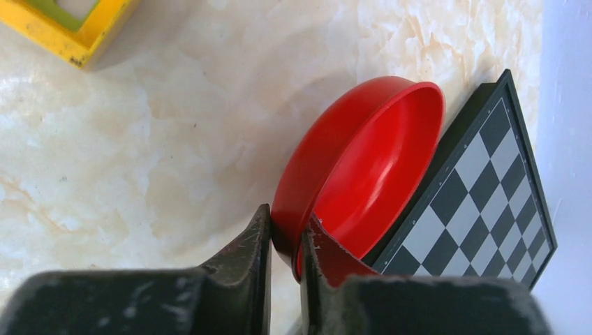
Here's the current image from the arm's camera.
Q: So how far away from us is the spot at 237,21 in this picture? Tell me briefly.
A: Approximately 139 millimeters.
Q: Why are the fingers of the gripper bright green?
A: The fingers of the gripper are black, not bright green.
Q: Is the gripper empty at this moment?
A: No, it is not.
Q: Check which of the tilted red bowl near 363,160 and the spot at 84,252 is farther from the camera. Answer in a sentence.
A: It's the tilted red bowl near 363,160.
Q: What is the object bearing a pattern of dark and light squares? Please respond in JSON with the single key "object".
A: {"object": "checkered board"}
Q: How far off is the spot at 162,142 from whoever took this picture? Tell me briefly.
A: Approximately 136 millimeters.
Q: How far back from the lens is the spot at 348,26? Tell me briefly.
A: Roughly 171 millimeters.
